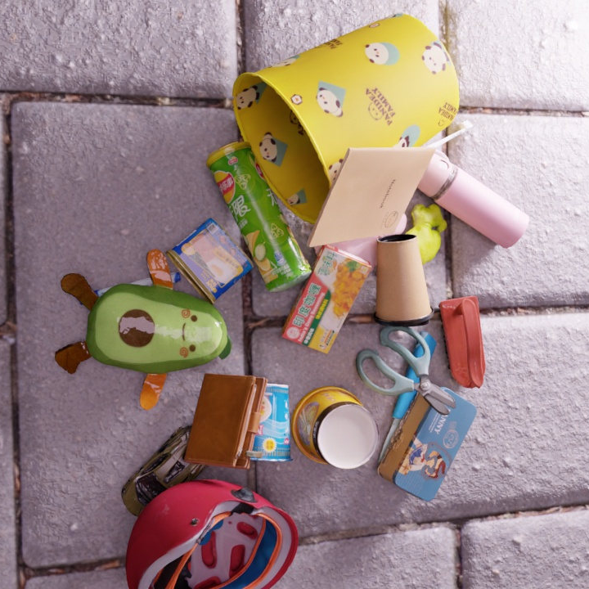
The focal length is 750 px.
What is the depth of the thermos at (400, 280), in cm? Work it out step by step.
Edge pixels: (405, 234), (405, 326)
Real span across the line of sight ≈ 14.1 cm
Apparent span = 326 − 234 = 92 px
Depth = focal length × real span / apparent span = 750 × 14.1 / 92 = 114.9 cm
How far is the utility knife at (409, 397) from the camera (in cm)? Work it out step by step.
Edge pixels: (431, 334), (379, 456)
Real span across the line of sight ≈ 21.0 cm
Apparent span = √((431 − 379)² + (456 − 334)²) = 133 px
Depth = focal length × real span / apparent span = 750 × 21.0 / 133 = 118.4 cm
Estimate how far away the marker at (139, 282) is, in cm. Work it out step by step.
Edge pixels: (94, 291), (181, 276)
Real span across the line of sight ≈ 12.7 cm
Apparent span = √((181 − 94)² + (291 − 276)²) = 88 px
Depth = focal length × real span / apparent span = 750 × 12.7 / 88 = 108.2 cm
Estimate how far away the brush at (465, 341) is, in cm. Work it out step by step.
Edge pixels: (458, 298), (469, 387)
Real span across the line of sight ≈ 14.3 cm
Apparent span = √((469 − 458)² + (387 − 298)²) = 90 px
Depth = focal length × real span / apparent span = 750 × 14.3 / 90 = 119.2 cm
